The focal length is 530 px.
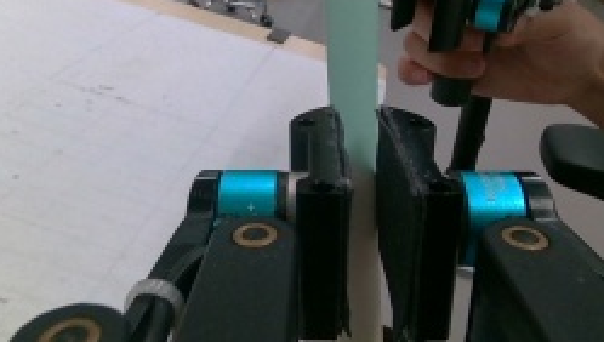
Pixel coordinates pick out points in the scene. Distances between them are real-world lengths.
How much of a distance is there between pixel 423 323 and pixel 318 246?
0.069 feet

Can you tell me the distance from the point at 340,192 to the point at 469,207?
20 millimetres

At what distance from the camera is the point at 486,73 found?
308 millimetres

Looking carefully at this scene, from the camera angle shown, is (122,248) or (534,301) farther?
(122,248)

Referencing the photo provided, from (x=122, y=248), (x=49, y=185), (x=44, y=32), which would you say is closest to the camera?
(x=122, y=248)

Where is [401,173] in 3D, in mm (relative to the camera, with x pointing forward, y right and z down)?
(84, 16, 0)

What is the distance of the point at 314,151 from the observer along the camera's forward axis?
0.09 metres

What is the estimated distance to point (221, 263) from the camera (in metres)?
0.07

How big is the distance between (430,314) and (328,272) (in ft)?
0.06

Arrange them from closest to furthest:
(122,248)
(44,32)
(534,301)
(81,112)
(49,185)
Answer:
1. (534,301)
2. (122,248)
3. (49,185)
4. (81,112)
5. (44,32)

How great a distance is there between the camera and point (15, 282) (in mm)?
233

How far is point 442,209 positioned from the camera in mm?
78

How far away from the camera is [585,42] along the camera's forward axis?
29.2 centimetres

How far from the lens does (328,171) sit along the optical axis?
0.08 metres

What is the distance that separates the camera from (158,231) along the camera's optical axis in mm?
279

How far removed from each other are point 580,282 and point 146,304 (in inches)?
2.03

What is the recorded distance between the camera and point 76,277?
0.24 metres

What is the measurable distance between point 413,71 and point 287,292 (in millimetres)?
264

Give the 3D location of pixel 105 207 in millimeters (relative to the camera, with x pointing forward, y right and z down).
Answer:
(284, -105, 19)

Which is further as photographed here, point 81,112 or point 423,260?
point 81,112

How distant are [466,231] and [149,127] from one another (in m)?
0.31

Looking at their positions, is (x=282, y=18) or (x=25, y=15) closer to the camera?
(x=25, y=15)

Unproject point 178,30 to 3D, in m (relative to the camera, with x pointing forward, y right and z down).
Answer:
(0.511, -0.122, -0.139)
